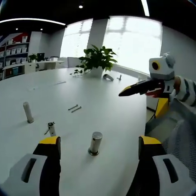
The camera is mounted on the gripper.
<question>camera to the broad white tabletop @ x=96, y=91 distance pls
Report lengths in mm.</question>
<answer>528 mm, roughly.</answer>
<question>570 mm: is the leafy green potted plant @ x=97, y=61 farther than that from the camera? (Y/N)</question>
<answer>Y</answer>
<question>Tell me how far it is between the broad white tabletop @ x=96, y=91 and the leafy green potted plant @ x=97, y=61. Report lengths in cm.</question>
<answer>About 47.0 cm apart.</answer>
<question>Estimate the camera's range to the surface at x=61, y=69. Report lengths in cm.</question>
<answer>111.9 cm, roughly.</answer>
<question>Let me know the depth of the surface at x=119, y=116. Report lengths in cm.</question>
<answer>Roughly 33.4 cm from the viewpoint.</answer>
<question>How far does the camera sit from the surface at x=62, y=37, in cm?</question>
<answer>It's 333.4 cm away.</answer>
